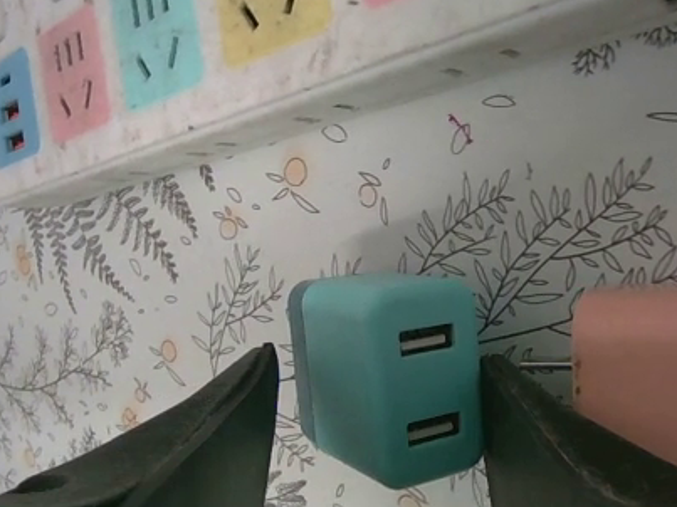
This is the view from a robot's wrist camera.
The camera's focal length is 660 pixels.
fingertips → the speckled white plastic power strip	70 millimetres.
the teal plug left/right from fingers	5 millimetres right.
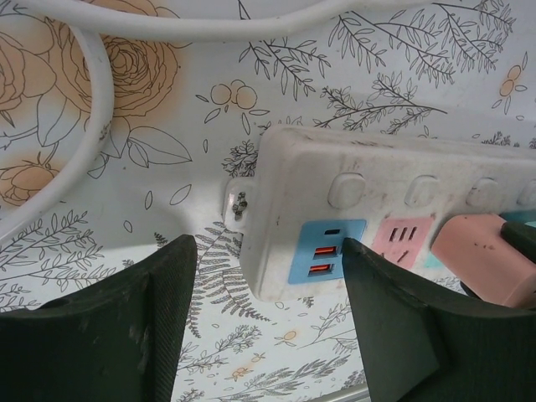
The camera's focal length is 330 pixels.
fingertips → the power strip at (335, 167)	46 millimetres.
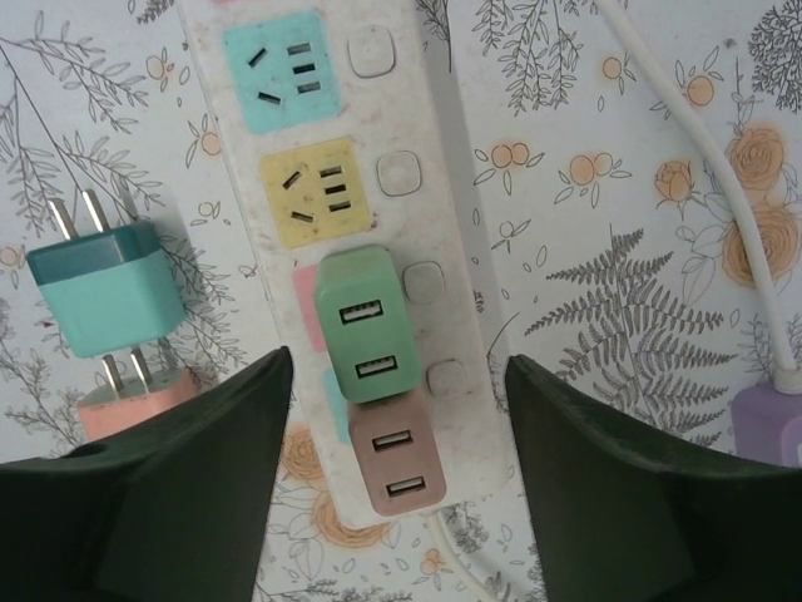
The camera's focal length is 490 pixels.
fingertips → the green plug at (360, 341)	13 millimetres.
